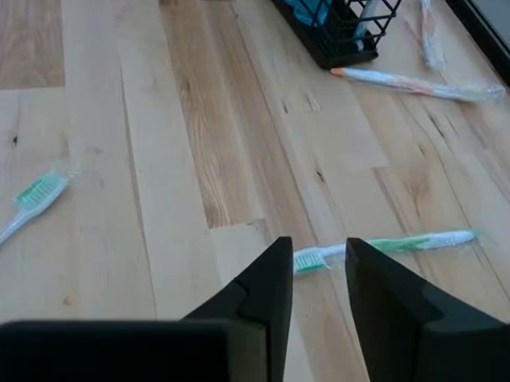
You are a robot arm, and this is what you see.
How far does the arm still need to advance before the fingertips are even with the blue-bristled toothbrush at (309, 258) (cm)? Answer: ~11.8 centimetres
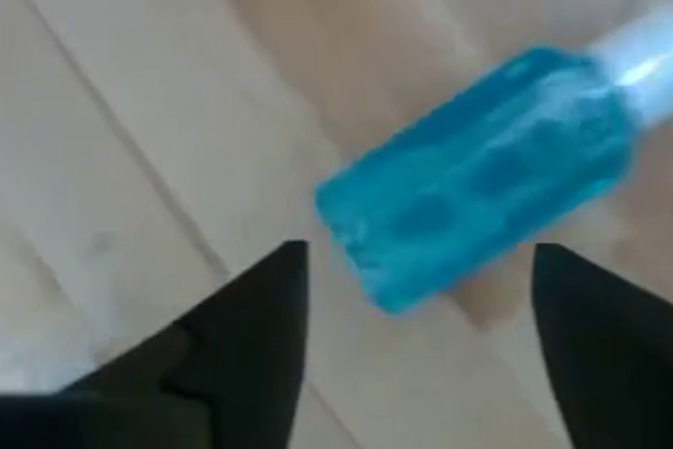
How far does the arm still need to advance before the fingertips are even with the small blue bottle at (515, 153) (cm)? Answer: ~3.4 centimetres
